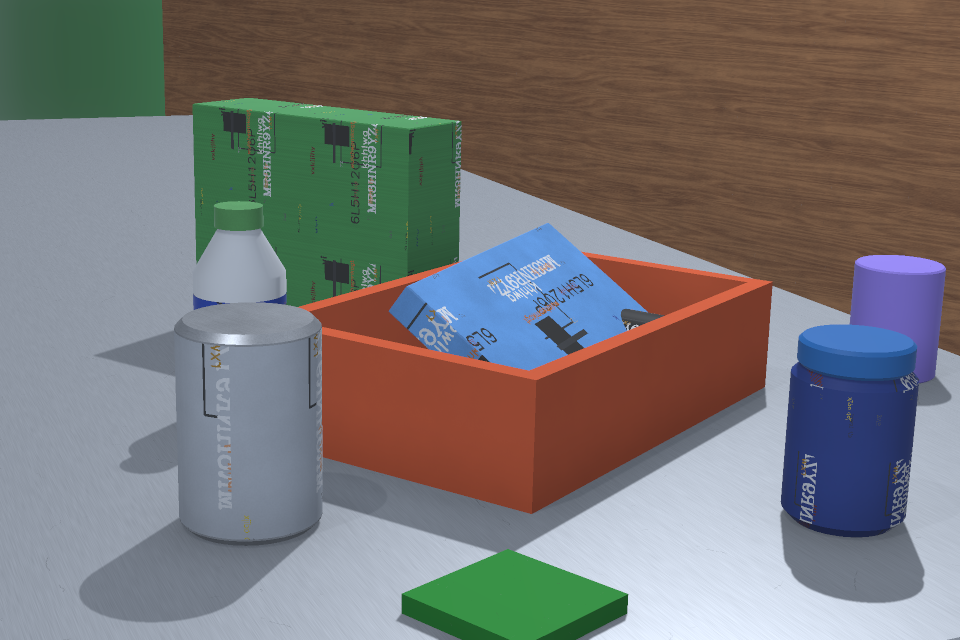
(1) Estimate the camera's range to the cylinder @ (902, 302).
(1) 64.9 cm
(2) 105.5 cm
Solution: (2)
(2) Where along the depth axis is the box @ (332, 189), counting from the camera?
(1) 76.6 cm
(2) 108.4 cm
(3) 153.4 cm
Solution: (2)
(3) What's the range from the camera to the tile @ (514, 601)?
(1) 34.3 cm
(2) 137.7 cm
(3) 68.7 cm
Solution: (3)
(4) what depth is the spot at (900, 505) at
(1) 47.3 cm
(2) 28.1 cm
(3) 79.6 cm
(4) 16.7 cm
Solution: (3)
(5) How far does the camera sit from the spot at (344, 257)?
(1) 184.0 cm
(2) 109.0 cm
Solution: (2)
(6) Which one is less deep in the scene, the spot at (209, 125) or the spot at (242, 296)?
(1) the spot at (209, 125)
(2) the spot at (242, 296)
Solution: (2)
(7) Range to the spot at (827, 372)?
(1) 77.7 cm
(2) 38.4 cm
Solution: (1)
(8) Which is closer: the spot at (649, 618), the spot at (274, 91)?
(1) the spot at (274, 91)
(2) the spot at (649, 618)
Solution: (2)
